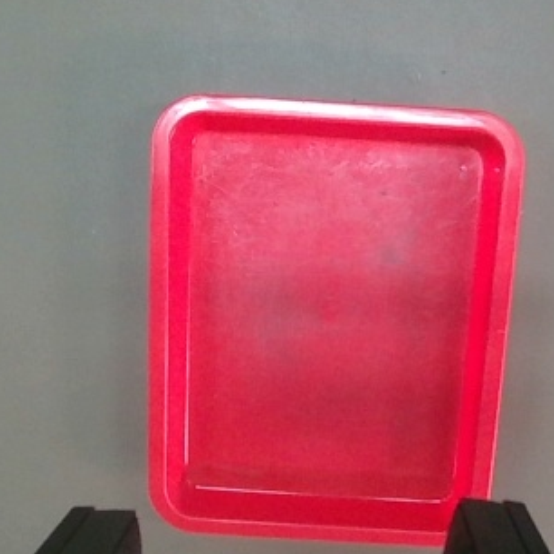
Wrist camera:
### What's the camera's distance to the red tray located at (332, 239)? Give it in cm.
approximately 53.2 centimeters

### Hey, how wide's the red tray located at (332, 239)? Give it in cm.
approximately 26.2 centimeters

